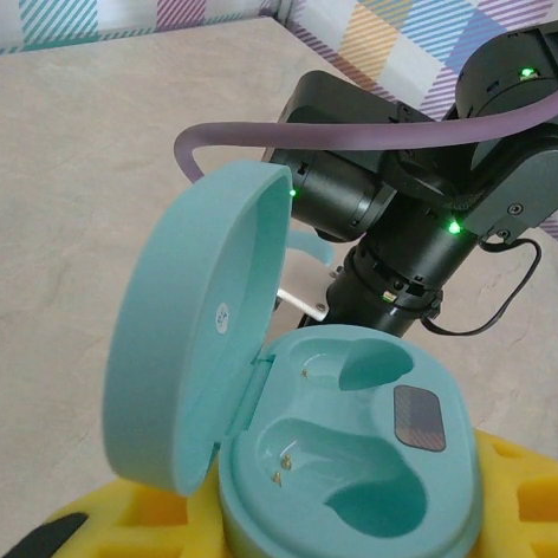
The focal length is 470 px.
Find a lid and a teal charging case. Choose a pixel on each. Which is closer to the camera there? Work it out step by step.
Lid: at (196, 307), depth ≈ 4.9 cm
Teal charging case: at (336, 432), depth ≈ 7.3 cm
Compare the depths: 4.9 < 7.3
Closer: lid
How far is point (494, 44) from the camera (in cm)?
21.7
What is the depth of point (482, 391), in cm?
44.6
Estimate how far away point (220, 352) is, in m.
0.08
